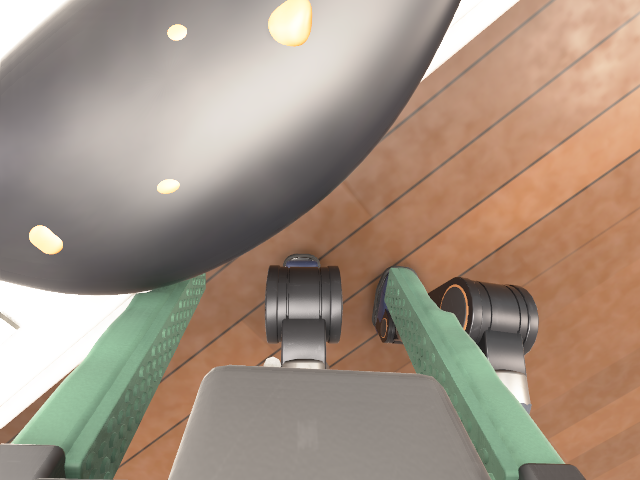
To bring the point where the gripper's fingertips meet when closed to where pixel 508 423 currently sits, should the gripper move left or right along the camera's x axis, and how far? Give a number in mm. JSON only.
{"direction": "right", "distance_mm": 52}

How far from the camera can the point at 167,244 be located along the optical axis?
0.359ft

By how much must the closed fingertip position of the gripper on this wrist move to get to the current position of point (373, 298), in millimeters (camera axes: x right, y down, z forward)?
(154, 141, 850)

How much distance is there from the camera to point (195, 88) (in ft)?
0.313

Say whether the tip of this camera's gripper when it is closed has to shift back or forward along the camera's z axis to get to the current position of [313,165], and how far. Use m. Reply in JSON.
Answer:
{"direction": "back", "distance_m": 0.064}

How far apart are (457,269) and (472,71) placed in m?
0.480

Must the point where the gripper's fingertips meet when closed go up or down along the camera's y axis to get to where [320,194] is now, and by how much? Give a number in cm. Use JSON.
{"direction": "up", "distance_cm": 3.0}

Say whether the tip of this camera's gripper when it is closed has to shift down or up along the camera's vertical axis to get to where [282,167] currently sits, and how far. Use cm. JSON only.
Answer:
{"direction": "up", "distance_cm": 3.6}

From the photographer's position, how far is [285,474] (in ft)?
0.113

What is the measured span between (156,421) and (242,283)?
0.530m

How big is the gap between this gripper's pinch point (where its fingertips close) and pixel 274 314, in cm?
34.4

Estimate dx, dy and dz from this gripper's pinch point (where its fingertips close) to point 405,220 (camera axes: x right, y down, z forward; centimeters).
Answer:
(22.3, -6.5, 77.8)

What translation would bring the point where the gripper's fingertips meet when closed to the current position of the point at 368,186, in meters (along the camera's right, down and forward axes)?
(0.126, -0.146, 0.743)

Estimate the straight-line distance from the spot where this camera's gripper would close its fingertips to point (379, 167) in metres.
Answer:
0.768

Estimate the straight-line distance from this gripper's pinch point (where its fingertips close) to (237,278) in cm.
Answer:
83.8

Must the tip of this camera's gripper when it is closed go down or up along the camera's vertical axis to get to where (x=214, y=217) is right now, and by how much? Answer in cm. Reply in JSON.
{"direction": "up", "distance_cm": 2.3}

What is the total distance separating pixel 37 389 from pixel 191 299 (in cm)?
11.4

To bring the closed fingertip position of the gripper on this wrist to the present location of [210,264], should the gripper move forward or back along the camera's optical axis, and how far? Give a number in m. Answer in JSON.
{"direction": "back", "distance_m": 0.048}

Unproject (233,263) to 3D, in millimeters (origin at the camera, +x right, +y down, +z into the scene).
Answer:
(-220, 60, 961)

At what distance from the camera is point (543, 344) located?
1101 mm
